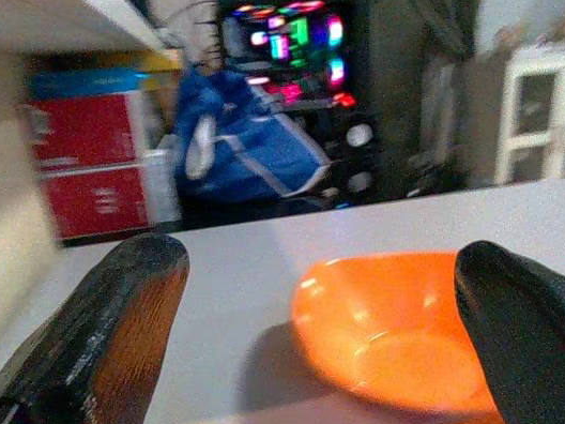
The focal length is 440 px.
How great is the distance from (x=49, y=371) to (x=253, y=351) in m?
0.310

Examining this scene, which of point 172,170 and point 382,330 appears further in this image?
point 172,170

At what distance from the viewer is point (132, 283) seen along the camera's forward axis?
7.3 cm

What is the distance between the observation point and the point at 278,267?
1.630 feet

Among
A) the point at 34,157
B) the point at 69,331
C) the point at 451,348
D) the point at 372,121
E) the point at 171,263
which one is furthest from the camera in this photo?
the point at 372,121

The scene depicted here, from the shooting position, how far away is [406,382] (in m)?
0.302

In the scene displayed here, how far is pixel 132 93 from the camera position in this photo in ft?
2.133

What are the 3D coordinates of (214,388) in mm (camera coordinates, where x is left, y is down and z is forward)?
(50, 130, 318)

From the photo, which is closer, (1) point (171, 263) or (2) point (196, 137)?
(1) point (171, 263)

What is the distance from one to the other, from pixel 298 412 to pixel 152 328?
0.790ft

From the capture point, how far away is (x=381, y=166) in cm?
98.8

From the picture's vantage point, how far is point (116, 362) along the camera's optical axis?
0.211 ft

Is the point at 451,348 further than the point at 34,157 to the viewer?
No

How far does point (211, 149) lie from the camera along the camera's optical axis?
719mm

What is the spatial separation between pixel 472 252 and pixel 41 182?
2.158 feet

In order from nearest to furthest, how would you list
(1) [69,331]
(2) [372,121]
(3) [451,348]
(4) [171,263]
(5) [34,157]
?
(1) [69,331], (4) [171,263], (3) [451,348], (5) [34,157], (2) [372,121]

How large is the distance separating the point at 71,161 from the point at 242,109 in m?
0.297

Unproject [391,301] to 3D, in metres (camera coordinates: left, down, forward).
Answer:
(-0.091, 0.075, 0.362)

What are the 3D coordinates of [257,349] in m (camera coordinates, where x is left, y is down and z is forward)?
(0.021, 0.113, 0.356)

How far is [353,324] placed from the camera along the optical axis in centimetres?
34.6

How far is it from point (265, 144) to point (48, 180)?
348mm

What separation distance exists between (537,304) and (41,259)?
2.090 feet

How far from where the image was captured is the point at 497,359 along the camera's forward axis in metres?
0.084
